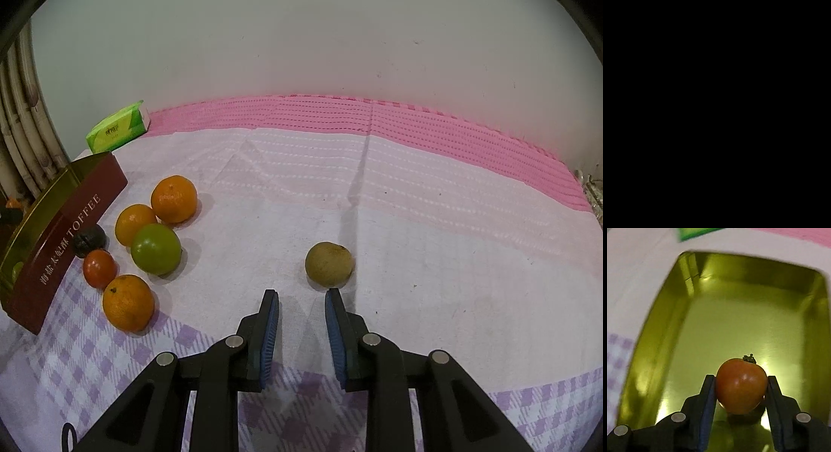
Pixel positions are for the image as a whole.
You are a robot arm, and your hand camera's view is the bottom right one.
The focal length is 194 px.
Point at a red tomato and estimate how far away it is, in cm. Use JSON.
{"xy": [740, 386], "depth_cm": 10.2}
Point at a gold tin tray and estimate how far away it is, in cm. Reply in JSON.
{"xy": [689, 312], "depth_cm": 22.5}
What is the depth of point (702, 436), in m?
0.07
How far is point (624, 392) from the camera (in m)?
0.14
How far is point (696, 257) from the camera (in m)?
0.21
